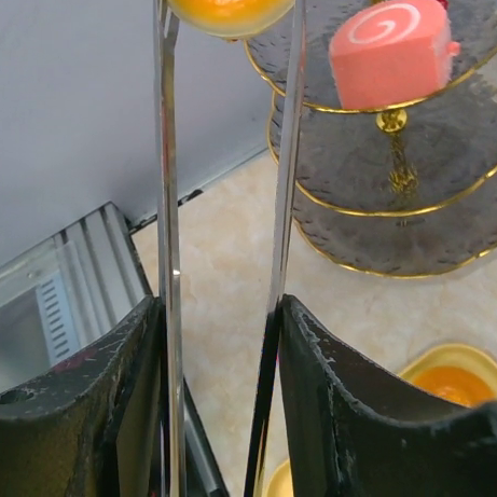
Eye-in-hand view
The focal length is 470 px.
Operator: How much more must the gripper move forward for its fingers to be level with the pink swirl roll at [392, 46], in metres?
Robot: Roughly 0.137 m ahead of the tips.
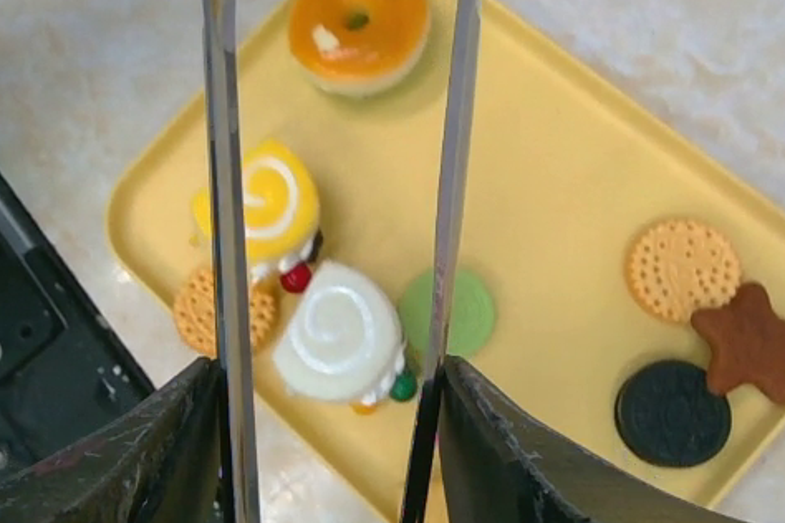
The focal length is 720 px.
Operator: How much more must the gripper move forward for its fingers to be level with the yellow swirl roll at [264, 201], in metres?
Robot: Roughly 0.150 m ahead of the tips.
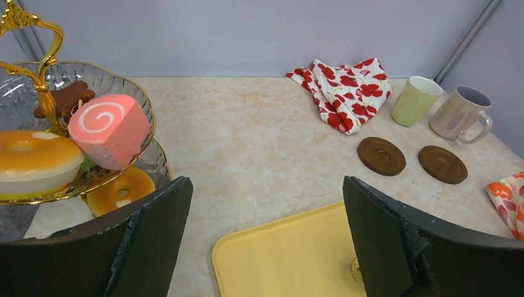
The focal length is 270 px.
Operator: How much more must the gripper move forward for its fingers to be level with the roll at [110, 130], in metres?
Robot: Roughly 0.063 m ahead of the tips.
